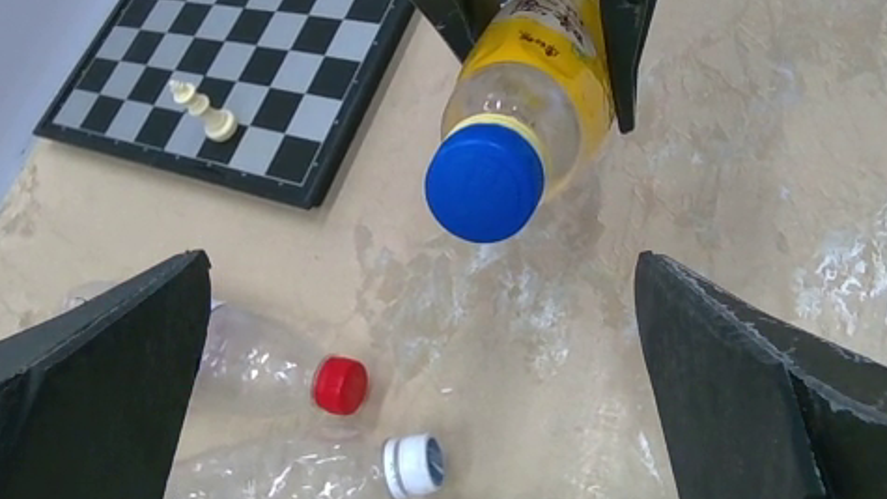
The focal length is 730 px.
Question: An arrow drawn on the photo from the red cap seen at 342,378 to the orange-yellow bottle seen at 529,113 points which way horizontally, right or left?
[a] right [b] left
Answer: a

Question: If a second camera were placed far out along the first camera's view direction, facing back at it, which object would it see as more distant, the blue cap seen at 482,187 or the red cap seen at 342,378?
[a] the red cap [b] the blue cap
Answer: b

Question: If one person said the orange-yellow bottle seen at 529,113 is left of the red cap seen at 342,378 and another said the red cap seen at 342,378 is left of the orange-yellow bottle seen at 529,113, which claim would be right, the second claim or the first claim?
[a] the first claim [b] the second claim
Answer: b

Question: To slide the chessboard seen at 281,19 toward the centre of the photo, which side of it should I push, right or left?
[a] right [b] left
Answer: b

Question: Suppose a depth sensor read the red cap seen at 342,378 as exactly as far away as the blue cap seen at 482,187, and the reading for the blue cap seen at 482,187 was accurate. Was the reading for the red cap seen at 342,378 too low or too high?
[a] too low [b] too high
Answer: a

